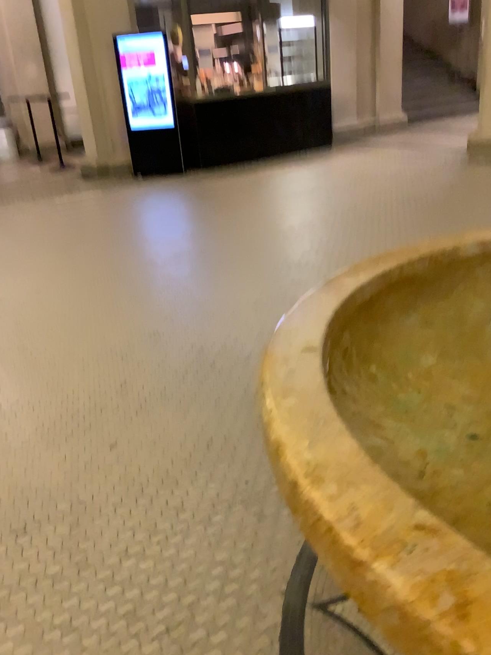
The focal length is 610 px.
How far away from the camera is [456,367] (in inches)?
55.0

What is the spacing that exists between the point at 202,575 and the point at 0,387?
1.67m

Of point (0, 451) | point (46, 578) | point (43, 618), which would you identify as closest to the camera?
point (43, 618)

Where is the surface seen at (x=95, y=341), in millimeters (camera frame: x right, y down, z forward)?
(-835, 78, 3406)

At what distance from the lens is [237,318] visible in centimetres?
349

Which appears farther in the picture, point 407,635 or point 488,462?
point 488,462

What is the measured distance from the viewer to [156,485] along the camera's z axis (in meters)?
2.19

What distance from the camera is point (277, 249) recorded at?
4.40m

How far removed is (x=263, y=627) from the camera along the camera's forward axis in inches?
63.0

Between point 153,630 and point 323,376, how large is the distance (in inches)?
33.6

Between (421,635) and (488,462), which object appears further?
(488,462)

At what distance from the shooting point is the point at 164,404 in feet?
8.83

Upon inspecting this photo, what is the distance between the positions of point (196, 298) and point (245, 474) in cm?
178

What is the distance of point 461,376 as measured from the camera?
1365 mm

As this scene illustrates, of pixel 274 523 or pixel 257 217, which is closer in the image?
pixel 274 523

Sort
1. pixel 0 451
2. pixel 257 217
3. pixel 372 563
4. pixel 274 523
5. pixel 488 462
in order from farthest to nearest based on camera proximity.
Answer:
pixel 257 217 > pixel 0 451 > pixel 274 523 > pixel 488 462 > pixel 372 563

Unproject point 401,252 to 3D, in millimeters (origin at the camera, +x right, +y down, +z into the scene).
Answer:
(462, -224, 1815)

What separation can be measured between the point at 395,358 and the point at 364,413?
250 mm

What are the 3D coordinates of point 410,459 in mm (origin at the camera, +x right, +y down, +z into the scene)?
(319, 256, 1184)

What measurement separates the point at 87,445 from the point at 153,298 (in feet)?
5.13

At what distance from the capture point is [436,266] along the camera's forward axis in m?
1.87

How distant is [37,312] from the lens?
3.88 metres

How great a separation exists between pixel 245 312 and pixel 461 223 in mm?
1961
